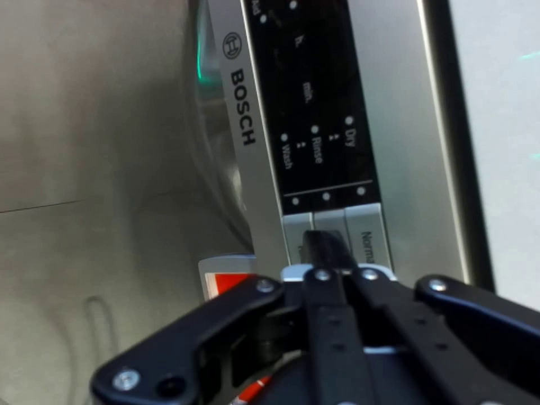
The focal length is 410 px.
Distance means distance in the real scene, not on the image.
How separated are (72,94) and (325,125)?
2.794 feet

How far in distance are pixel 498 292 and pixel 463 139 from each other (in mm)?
58

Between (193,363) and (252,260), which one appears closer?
(193,363)

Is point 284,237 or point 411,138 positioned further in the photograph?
point 284,237

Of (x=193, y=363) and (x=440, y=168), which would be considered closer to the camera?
(x=193, y=363)

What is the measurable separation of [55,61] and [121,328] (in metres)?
0.599

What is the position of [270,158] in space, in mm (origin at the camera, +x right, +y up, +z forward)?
(0, 21, 200)

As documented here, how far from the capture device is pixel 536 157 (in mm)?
145

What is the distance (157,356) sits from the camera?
91 millimetres

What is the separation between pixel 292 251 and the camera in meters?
0.201

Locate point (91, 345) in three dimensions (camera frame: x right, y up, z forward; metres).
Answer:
(-0.377, -0.302, 0.851)

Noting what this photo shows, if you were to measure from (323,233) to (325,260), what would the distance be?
24 millimetres

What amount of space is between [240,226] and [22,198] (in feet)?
2.350

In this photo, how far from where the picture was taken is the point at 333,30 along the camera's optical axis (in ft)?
0.573

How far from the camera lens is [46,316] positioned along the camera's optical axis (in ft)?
2.599

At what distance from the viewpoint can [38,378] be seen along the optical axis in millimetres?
768

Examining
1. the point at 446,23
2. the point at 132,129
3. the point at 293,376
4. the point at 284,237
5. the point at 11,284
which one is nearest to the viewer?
the point at 293,376

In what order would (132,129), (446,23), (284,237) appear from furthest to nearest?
(132,129), (284,237), (446,23)

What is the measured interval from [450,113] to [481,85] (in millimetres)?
13

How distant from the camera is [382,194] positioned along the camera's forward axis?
17.3cm

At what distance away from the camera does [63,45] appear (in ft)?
2.861

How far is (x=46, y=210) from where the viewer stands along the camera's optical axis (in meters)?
0.813

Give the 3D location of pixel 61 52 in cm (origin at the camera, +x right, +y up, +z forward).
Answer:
(-45.0, 32.3, 87.1)
